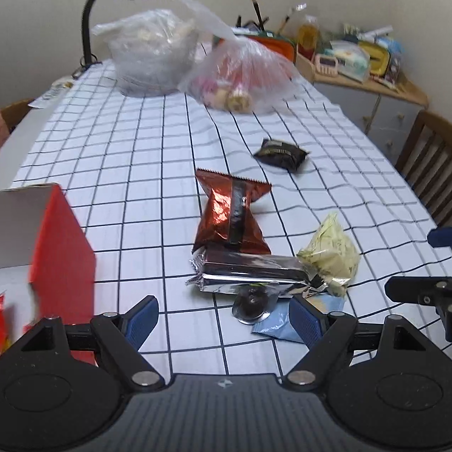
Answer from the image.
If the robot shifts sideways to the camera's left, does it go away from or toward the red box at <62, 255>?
toward

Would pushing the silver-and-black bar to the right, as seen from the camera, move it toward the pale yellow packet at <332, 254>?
yes

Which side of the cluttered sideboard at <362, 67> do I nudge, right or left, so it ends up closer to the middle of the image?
right

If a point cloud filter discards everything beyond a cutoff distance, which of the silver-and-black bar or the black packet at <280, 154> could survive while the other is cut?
the silver-and-black bar

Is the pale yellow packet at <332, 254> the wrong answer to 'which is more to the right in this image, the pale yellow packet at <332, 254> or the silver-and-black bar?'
no

